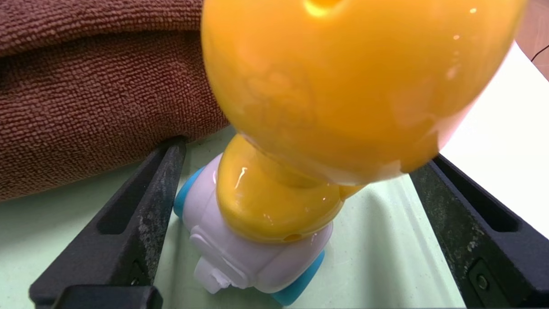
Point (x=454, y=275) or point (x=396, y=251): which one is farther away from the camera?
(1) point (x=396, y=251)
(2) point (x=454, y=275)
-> (1) point (x=396, y=251)
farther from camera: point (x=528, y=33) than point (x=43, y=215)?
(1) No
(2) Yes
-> (2) Yes
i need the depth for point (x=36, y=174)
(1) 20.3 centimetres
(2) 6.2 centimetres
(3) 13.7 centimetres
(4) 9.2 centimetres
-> (4) 9.2 centimetres
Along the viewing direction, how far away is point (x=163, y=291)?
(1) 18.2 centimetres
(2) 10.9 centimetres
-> (2) 10.9 centimetres
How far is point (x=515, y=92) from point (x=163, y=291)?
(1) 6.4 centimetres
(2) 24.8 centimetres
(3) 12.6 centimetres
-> (2) 24.8 centimetres
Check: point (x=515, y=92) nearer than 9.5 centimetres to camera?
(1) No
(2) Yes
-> (1) No
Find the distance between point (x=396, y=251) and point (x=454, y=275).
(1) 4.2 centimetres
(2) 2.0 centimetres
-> (1) 4.2 centimetres
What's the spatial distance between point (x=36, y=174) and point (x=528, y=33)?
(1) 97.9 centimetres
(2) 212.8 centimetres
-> (2) 212.8 centimetres
